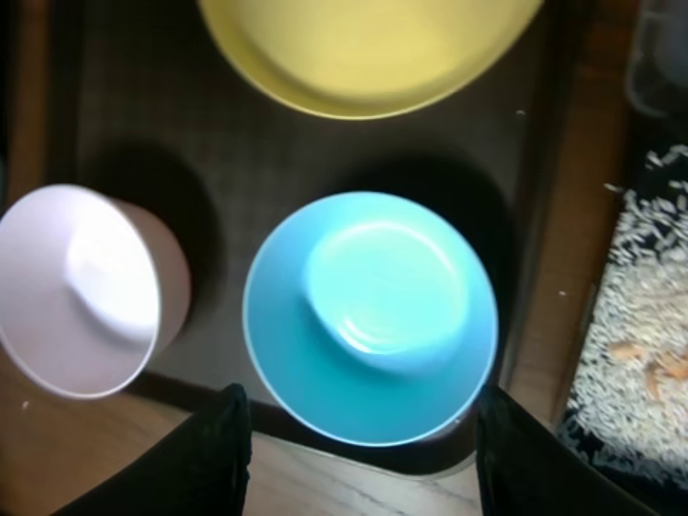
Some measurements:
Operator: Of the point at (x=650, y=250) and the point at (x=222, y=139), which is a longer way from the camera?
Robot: The point at (x=222, y=139)
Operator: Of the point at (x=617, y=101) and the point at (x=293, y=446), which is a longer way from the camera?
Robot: The point at (x=293, y=446)
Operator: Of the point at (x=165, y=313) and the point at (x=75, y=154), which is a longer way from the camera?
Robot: The point at (x=75, y=154)
